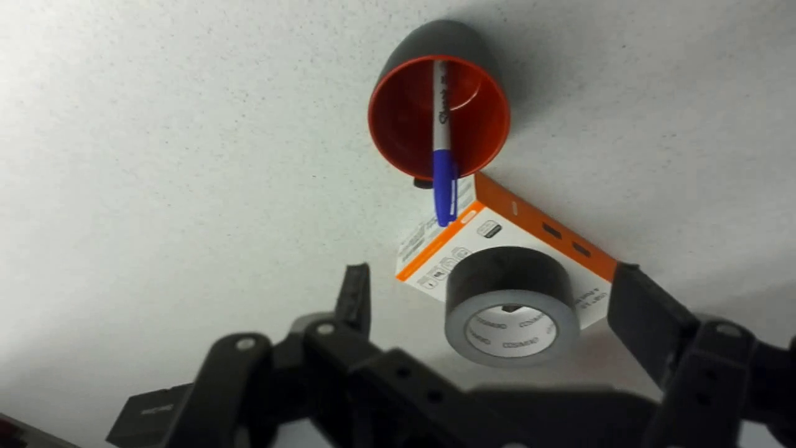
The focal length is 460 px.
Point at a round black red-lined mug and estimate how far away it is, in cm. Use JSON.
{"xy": [443, 41], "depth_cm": 28.0}
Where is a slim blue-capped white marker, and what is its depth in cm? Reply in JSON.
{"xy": [443, 182], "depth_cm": 29.9}
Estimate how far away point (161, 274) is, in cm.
55.7
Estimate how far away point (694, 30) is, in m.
0.310
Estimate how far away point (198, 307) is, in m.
0.595
